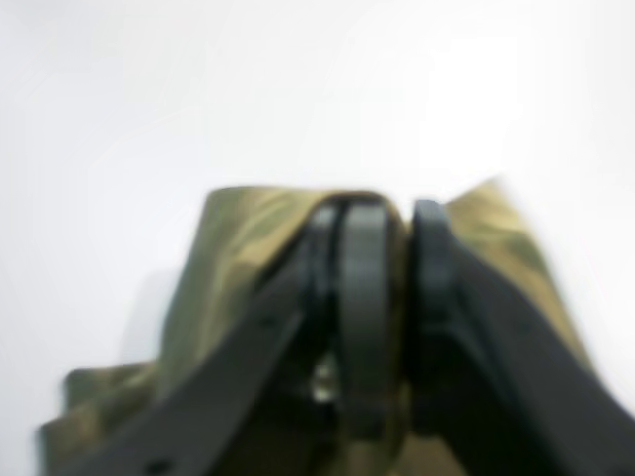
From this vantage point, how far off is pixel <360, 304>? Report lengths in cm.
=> 9.1 centimeters
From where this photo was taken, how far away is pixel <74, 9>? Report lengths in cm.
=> 31.4 centimeters
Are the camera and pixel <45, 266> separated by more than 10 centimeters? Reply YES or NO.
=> YES
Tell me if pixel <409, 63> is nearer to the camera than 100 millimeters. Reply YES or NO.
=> NO
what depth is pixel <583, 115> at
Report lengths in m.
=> 0.259 meters
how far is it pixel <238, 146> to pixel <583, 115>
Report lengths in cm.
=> 16.6 centimeters
